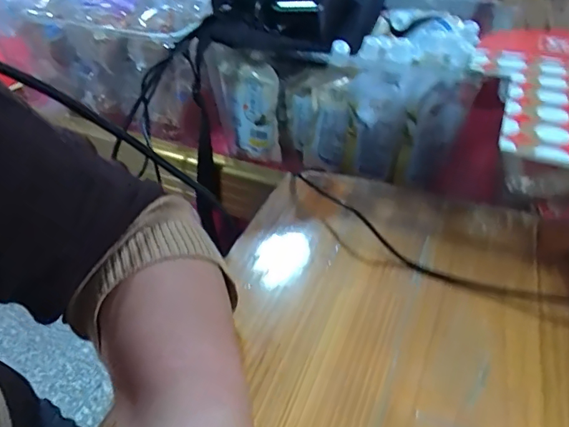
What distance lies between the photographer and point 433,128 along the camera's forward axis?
0.45m

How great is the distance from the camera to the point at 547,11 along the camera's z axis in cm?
61.8

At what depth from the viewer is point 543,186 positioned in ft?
1.29

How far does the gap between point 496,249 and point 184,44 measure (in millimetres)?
335

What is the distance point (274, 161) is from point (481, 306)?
0.29 meters

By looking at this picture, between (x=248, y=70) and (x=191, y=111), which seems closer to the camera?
(x=248, y=70)

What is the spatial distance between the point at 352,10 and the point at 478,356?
1.309 feet

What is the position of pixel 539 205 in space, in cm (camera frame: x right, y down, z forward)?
(22.1, -0.7, 40.1)

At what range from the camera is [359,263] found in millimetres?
349

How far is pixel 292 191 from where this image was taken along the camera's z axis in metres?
0.43

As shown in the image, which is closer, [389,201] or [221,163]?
[389,201]

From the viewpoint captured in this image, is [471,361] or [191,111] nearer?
[471,361]

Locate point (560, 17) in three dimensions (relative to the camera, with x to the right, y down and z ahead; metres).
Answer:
(0.374, -0.266, 0.630)

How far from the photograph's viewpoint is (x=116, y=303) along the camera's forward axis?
0.24 m

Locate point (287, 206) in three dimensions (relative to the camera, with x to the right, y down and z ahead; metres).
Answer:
(0.003, -0.006, 0.407)

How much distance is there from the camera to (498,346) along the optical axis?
28.8cm

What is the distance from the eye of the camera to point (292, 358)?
0.29 m

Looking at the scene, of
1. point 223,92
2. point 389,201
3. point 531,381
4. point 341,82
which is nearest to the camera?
point 531,381

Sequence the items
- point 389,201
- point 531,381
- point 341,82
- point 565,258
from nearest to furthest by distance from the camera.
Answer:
point 531,381
point 565,258
point 389,201
point 341,82

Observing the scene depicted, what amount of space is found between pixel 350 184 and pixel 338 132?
3.09 inches

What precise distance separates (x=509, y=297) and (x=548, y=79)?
0.17 m

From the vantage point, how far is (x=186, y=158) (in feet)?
1.78

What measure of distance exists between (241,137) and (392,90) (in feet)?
0.58
